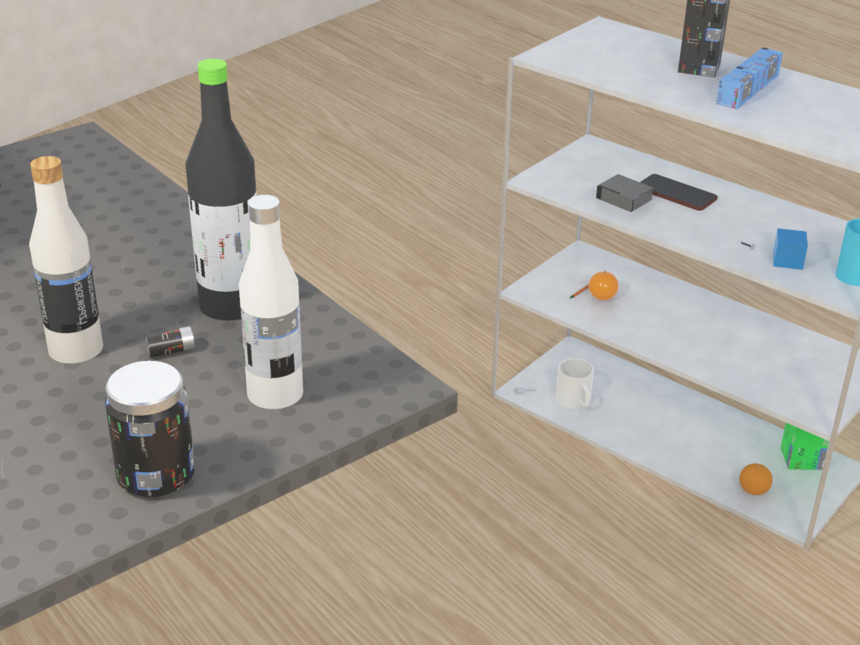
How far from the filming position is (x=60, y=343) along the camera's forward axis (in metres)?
1.41

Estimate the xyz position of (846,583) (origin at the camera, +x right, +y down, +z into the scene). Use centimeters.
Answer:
(78.5, 49.3, 242.2)

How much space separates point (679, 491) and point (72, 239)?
5.321 feet

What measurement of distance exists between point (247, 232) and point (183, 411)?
0.31 m

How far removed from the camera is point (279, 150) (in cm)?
392.6

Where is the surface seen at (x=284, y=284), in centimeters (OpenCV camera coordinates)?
(-14.5, -3.8, 128.5)

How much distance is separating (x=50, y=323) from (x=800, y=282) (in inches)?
55.18

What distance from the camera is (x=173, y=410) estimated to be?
3.917ft

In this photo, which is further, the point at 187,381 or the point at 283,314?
the point at 187,381

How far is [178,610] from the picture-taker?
2.34 m

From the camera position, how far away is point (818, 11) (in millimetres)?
5051

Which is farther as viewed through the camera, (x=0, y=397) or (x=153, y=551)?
(x=0, y=397)

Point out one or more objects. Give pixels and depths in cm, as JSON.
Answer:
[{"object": "bottle", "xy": [62, 270], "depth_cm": 135.6}, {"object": "battery", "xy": [169, 342], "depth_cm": 142.2}]

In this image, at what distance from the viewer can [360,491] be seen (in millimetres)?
2616

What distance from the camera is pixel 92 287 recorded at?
1.40m

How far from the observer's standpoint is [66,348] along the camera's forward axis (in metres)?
1.41

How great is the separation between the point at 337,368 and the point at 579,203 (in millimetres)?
1211

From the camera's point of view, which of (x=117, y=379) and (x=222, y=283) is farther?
(x=222, y=283)
